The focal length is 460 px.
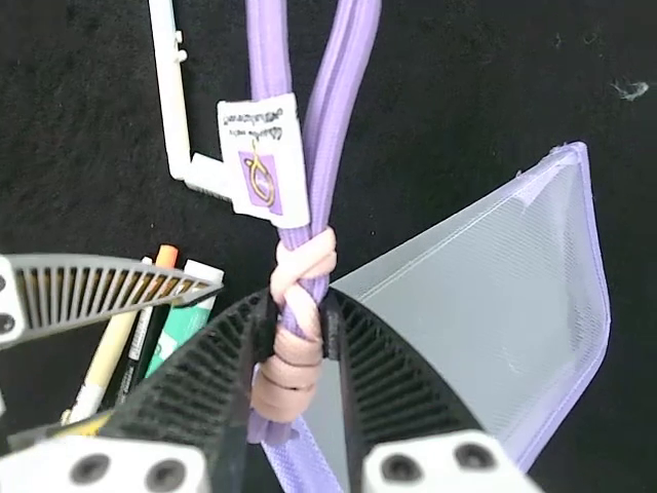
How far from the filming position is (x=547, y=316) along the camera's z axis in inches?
10.18

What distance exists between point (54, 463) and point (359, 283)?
0.200 meters

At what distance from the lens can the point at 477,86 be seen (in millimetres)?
284

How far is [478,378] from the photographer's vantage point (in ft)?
0.809

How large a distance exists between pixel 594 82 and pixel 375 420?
0.974 feet

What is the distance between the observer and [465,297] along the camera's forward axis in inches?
9.95

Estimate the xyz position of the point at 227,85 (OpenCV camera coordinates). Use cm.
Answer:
(-5.4, -8.8, 26.4)

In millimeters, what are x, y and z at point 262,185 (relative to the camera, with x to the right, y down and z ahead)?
(-14, -13, 104)

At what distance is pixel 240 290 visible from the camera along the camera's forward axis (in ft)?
0.838

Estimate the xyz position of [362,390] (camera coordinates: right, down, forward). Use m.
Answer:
(0.008, 0.030, 0.094)

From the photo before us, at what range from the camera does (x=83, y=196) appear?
0.818ft

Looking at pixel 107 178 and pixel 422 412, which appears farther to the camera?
pixel 107 178

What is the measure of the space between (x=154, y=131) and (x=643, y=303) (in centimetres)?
30.9

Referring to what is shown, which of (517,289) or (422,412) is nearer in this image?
(422,412)

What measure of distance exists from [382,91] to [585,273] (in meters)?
0.161

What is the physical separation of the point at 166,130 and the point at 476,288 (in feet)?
0.620

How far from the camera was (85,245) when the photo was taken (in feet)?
0.812

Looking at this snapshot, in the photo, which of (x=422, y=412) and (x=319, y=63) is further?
(x=319, y=63)

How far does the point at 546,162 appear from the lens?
0.287 metres

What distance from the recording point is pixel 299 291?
11.9 cm

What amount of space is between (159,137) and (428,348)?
187 millimetres
